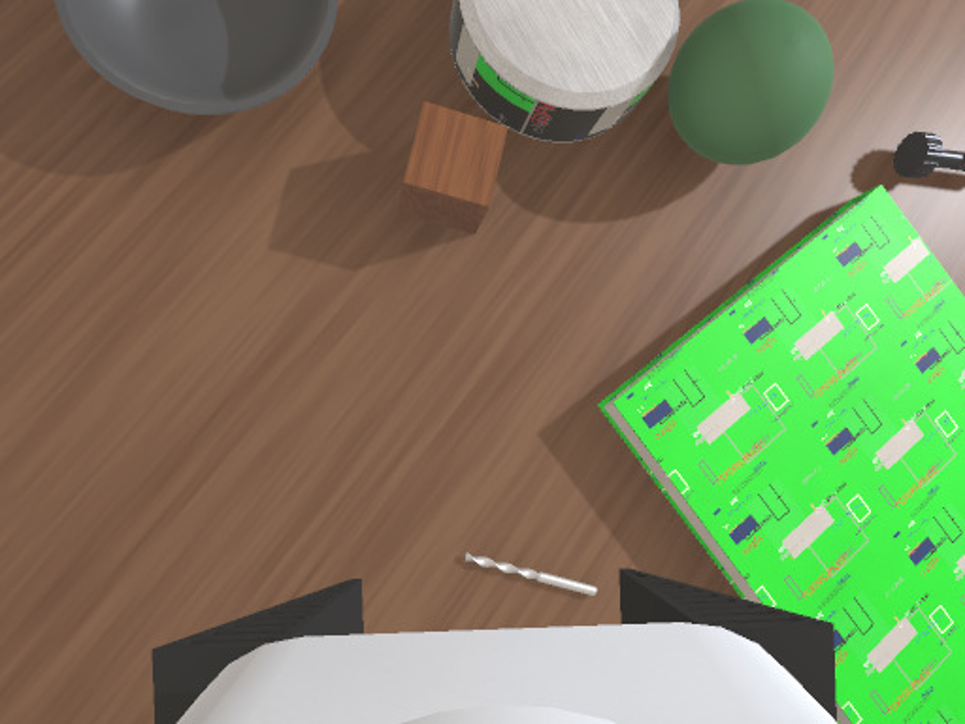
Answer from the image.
**Where do I need to move, side to side and up and down, to be pointing at the bolt in mm? Reply in plain English.**
Approximately 186mm right and 149mm up.

**Is the fingertip distance to the drill bit shorter than 100mm? Yes or no?**
Yes.

**tool tip to the book, in tool frame
Report lengths in mm. Reply in plain English.**
132mm right, 26mm up and 86mm forward to reach the book.

**Which way is the ball from the fingertips, left or right, and how far in mm? Reply in plain English.**
Around 91mm right.

**need to line the fingers up with the cube, which way, left or right? Reply in plain English.**
For the cube, it's left.

**You're looking through the wrist camera. How would you move to aim straight at the can in mm? Reply in plain English.**
26mm right and 169mm up, roughly.

**Gripper needs to face the bowl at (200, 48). What's the shift across and up/down in mm? Reply in plain English.**
Needs 107mm left and 178mm up to point at the bowl.

**What move in the plane normal to the approach direction makes the tool tip face the point at (168, 476) head-on in mm? Reply in plain English.**
Roughly 111mm left and 22mm up.

